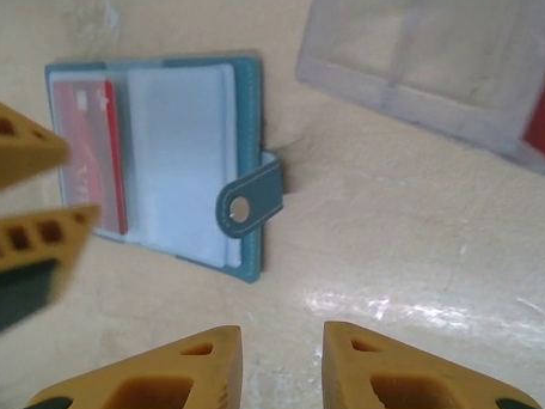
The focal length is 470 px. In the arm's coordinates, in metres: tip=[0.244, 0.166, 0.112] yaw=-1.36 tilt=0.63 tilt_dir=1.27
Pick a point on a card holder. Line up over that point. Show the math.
Card holder: pixel (191, 195)
Going straight down, the gripper lands at: (429, 226)
Gap right in the picture ≈ -0.116 m
Gap up in the picture ≈ -0.001 m
Picture right, in the arm's axes = (cos(yaw), sin(yaw)) = (cos(-1.36), sin(-1.36)) = (0.209, -0.978)
Picture up, in the arm's axes = (-sin(yaw), cos(yaw)) = (0.978, 0.209)
Move = gap right · picture right + gap up · picture up = -0.116 · (0.209, -0.978) + (-0.001) · (0.978, 0.209) = (-0.025, 0.113) m
Target = tip + move = (0.244, 0.166) + (-0.025, 0.113) = (0.219, 0.279) m
Distance to move = √((-0.025)² + 0.113²) = 0.116 m
Lined up before moving (within 0.02 m)? 0.116 ≥ 0.02, so no
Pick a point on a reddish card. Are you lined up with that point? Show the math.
Reddish card: pixel (85, 103)
Going straight down, the gripper lands at: (429, 226)
Gap right in the picture ≈ -0.193 m
Gap up in the picture ≈ 0.044 m
Picture right, in the arm's axes = (cos(yaw), sin(yaw)) = (cos(-1.36), sin(-1.36)) = (0.209, -0.978)
Picture up, in the arm's axes = (-sin(yaw), cos(yaw)) = (0.978, 0.209)
Move = gap right · picture right + gap up · picture up = -0.193 · (0.209, -0.978) + 0.044 · (0.978, 0.209) = (0.003, 0.198) m
Target = tip + move = (0.244, 0.166) + (0.003, 0.198) = (0.247, 0.364) m
Distance to move = √(0.003² + 0.198²) = 0.198 m
Lined up (within 0.02 m)? 0.198 ≥ 0.02, so no
